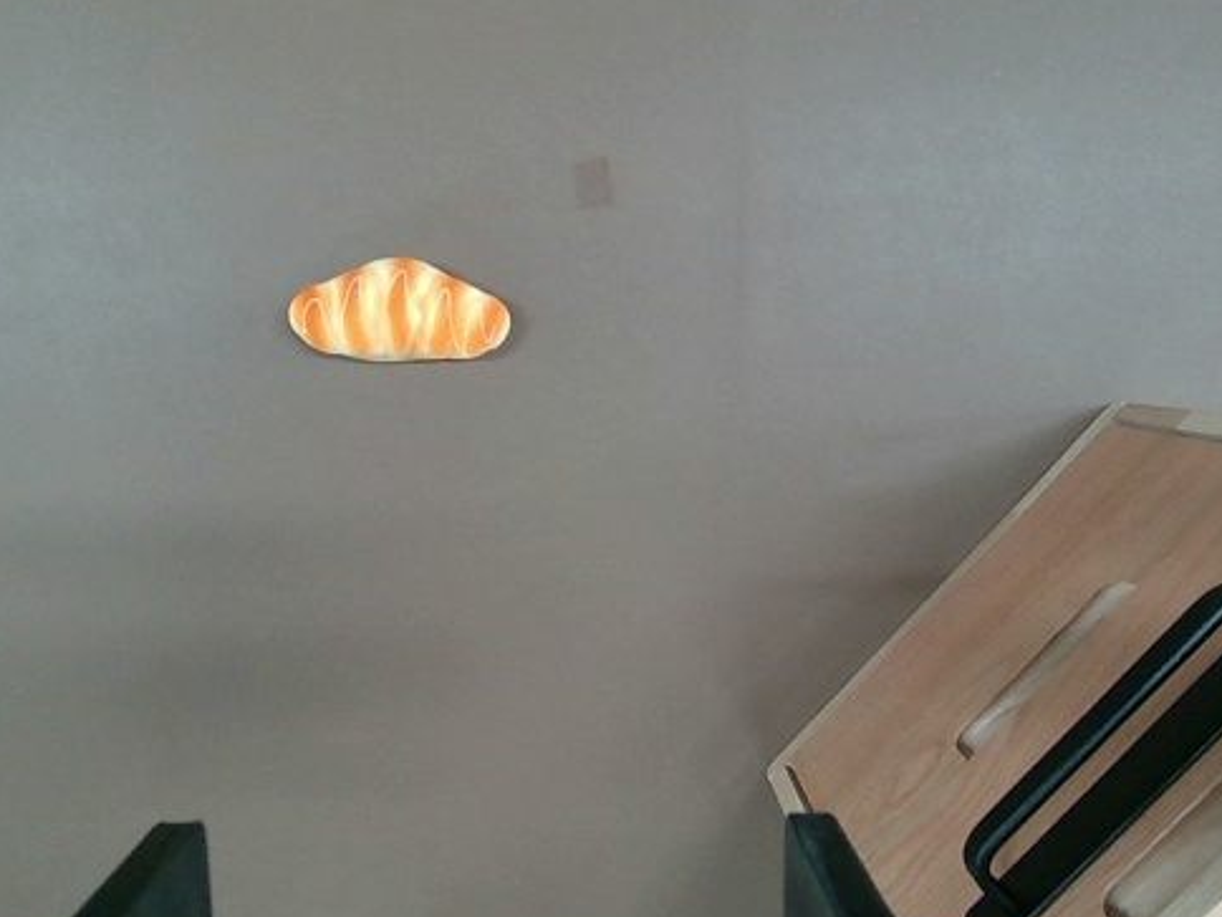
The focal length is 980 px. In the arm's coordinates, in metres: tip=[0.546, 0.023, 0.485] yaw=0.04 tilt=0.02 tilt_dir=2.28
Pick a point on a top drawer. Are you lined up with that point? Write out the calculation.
Top drawer: pixel (1061, 690)
Spot straight below the gripper: (549, 442)
Gap right in the image ≈ 0.248 m
Gap up in the image ≈ -0.100 m
Image right, in the arm's axes = (cos(yaw), sin(yaw)) = (cos(0.04), sin(0.04)) = (0.999, 0.040)
Image up, in the arm's axes = (-sin(yaw), cos(yaw)) = (-0.040, 0.999)
Move = gap right × image right + gap up × image up = 0.248 × (0.999, 0.040) + (-0.100) × (-0.040, 0.999) = (0.252, -0.090) m
Target = tip + move = (0.546, 0.023) + (0.252, -0.090) = (0.798, -0.067) m
Length of the move = √(0.252² + (-0.090)²) = 0.268 m
Lined up (within 0.02 m)? 0.268 ≥ 0.02, so no
